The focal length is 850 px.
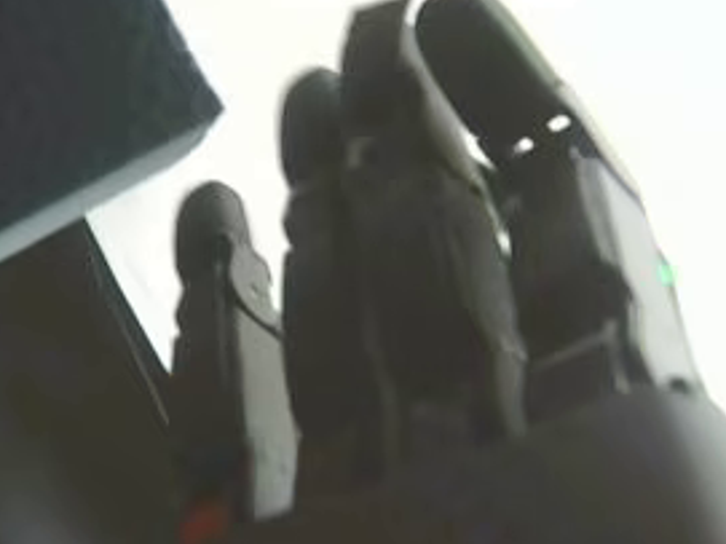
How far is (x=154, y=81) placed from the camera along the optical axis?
9.0cm

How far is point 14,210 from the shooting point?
89mm

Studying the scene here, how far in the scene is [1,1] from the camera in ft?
0.29

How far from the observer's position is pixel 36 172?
8.9 centimetres

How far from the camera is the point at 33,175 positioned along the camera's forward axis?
89mm

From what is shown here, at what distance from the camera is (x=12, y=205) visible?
0.09m
